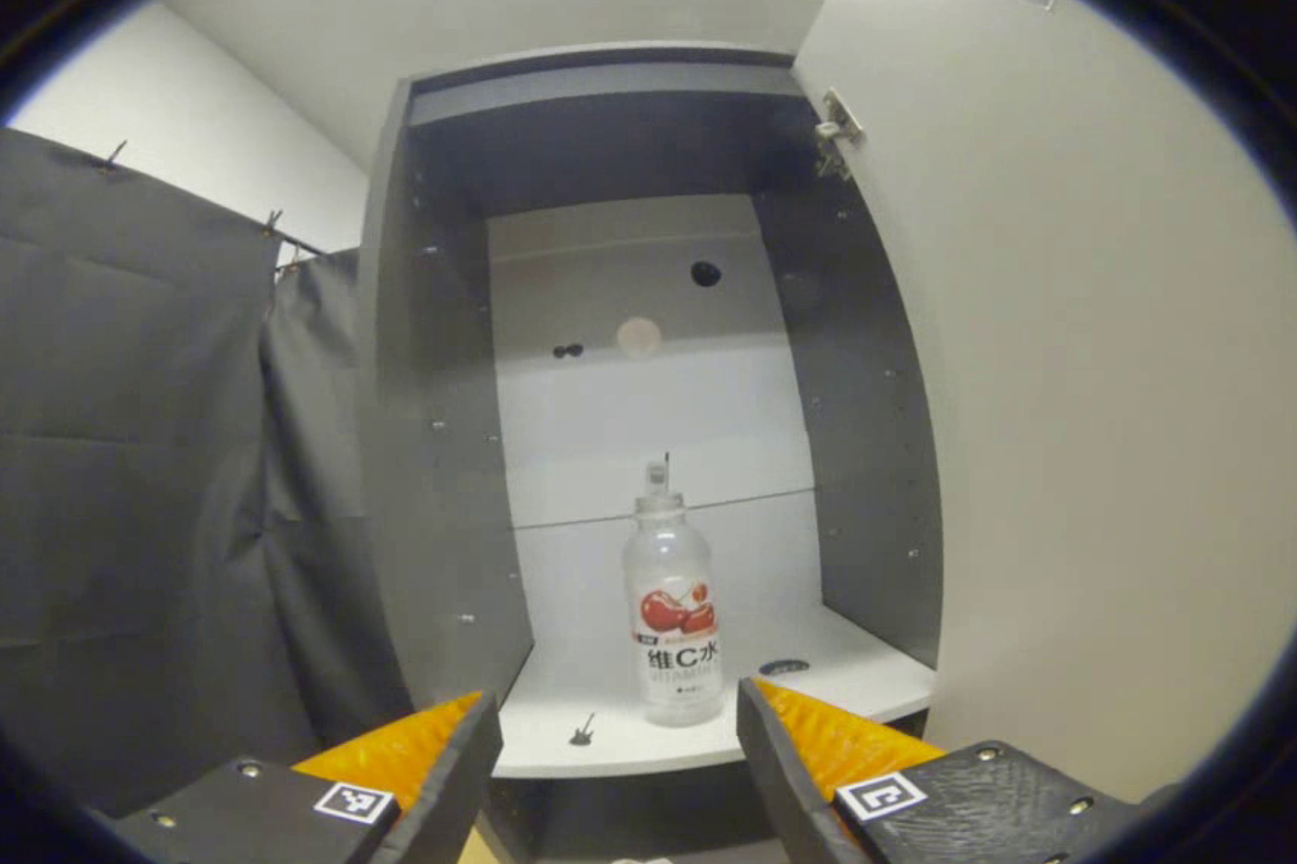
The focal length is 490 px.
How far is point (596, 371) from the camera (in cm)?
57.1
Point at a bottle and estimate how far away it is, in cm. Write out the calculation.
Pixel: (668, 555)
Opposite edges: (628, 596), (709, 588)
Apparent size = √((709 − 628)² + (596 − 588)²) = 81 px
Real size ≈ 5.9 cm
Depth = focal length × real size ÷ apparent size = 490 × 5.9 ÷ 81 = 35.7 cm
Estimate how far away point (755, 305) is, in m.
0.564
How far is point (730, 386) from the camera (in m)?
0.568
